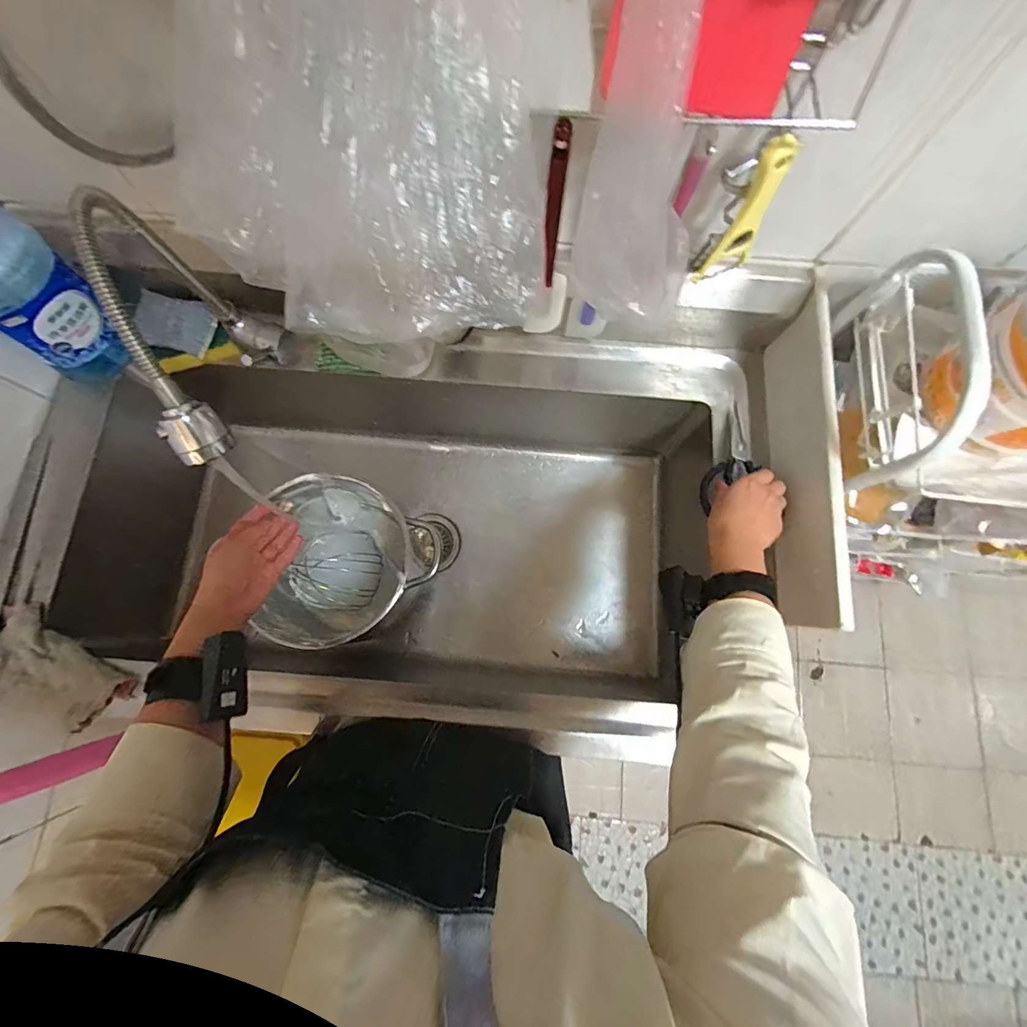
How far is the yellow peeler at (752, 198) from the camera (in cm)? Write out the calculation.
Edges: (777, 134), (707, 279)
True size: about 15.1 cm
Size in the image = sqrt((777 - 707)^2 + (279 - 134)^2) = 161 px
Focal length: about 440 px
Depth = focal length * true size / size in the image = 440 * 15.1 / 161 = 41.3 cm
